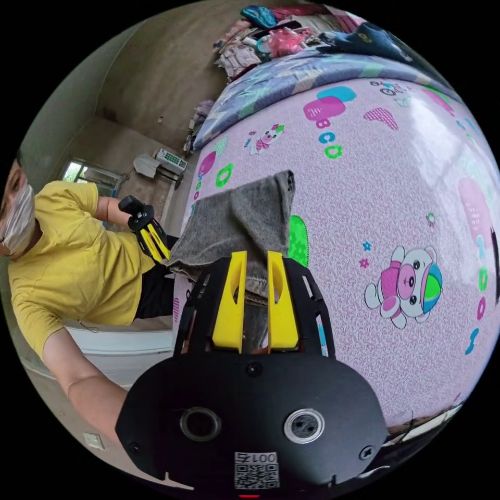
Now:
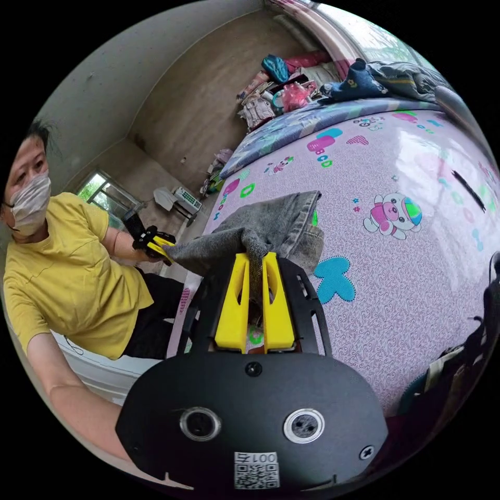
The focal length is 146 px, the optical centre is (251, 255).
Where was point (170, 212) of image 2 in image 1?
[154, 178]
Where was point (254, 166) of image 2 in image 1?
[233, 134]
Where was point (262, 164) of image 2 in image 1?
[242, 132]
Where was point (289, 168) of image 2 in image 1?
[278, 147]
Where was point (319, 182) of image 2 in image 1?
[319, 188]
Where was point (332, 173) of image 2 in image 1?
[339, 175]
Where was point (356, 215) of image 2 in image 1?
[359, 274]
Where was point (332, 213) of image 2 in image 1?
[328, 259]
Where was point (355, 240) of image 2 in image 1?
[346, 312]
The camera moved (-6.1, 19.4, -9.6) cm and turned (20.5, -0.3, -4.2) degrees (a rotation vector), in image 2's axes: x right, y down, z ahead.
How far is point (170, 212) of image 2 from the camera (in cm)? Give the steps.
Match in image 1: (154, 178)
Lens distortion: too large to triangulate
Depth by eye ≈ 318.4 cm
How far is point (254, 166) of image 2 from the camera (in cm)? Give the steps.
Match in image 1: (233, 134)
Lens distortion: too large to triangulate
Depth by eye ≈ 75.5 cm
